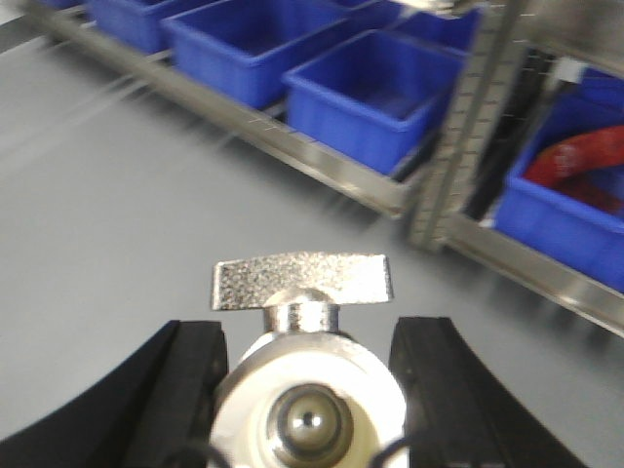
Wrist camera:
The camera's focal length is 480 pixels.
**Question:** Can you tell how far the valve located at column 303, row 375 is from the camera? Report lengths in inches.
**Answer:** 4.5 in

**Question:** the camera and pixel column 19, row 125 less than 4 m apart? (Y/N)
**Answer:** Y

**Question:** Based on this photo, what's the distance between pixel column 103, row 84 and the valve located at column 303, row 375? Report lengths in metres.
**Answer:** 2.126 m

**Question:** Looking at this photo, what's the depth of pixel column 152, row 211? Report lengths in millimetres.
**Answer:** 1595 mm

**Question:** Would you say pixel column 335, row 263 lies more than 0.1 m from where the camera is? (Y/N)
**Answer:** Y

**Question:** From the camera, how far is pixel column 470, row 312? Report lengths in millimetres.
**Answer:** 1232 mm

